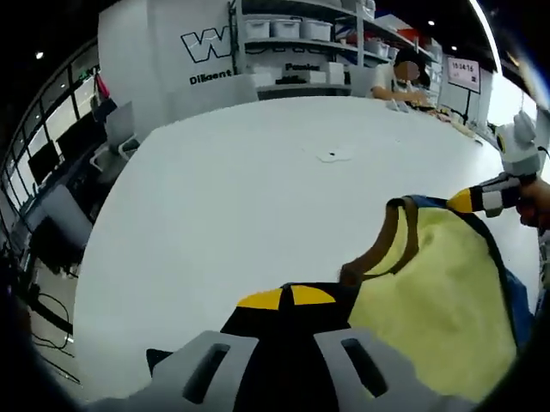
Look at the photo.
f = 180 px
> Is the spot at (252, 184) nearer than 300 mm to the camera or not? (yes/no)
Yes.
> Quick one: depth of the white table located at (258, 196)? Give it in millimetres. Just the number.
239
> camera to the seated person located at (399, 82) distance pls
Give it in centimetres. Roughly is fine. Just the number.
93
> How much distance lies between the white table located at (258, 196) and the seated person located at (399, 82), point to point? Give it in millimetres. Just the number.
1497
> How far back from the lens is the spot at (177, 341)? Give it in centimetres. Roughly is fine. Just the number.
11
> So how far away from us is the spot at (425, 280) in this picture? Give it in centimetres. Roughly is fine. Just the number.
11
